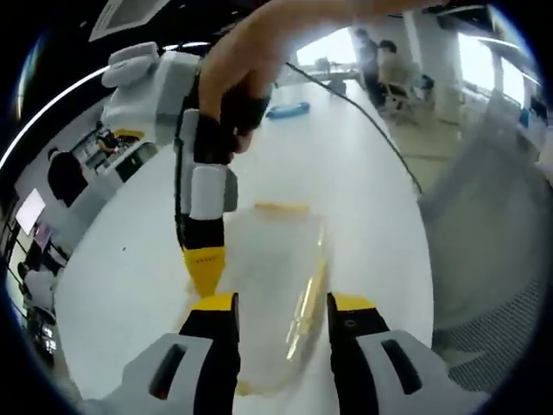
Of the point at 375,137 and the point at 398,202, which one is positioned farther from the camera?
the point at 375,137

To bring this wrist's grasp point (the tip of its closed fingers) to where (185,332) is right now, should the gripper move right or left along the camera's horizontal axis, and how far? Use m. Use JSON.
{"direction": "left", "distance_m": 0.040}

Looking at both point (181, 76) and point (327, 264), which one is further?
point (327, 264)

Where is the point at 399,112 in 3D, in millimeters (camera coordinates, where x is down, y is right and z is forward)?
(-1892, 2338, 2708)

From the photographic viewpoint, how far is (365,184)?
0.29 metres

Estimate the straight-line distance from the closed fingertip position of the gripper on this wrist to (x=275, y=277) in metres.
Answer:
0.10

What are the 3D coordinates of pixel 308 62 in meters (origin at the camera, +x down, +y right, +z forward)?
(-3.344, 0.625, 3.194)

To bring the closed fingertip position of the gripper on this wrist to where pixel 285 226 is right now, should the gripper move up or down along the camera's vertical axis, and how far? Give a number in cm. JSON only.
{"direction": "up", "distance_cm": 2.4}

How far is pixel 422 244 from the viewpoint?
0.19m

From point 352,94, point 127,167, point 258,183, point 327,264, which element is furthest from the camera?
point 127,167

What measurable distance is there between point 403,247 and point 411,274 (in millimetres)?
39

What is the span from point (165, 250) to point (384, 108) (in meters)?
3.91

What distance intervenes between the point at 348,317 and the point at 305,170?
1.036 feet

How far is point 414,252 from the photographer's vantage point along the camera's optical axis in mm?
184

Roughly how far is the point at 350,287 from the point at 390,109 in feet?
12.62

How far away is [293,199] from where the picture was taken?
30.7 centimetres

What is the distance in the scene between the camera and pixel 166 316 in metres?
0.19

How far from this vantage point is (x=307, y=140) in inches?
18.12

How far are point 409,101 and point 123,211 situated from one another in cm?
436.2

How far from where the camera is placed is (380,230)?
0.730ft

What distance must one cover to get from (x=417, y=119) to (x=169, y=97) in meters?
3.87

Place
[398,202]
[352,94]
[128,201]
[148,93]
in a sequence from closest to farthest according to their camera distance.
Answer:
[148,93], [398,202], [128,201], [352,94]

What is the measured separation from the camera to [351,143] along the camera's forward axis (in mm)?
404

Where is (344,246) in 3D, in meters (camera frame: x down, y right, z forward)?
(0.049, 0.080, 0.221)

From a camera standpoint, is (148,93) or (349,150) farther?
(349,150)

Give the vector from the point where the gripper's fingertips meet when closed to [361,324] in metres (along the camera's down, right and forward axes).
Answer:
(0.001, 0.038, -0.061)

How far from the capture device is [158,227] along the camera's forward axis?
0.34m
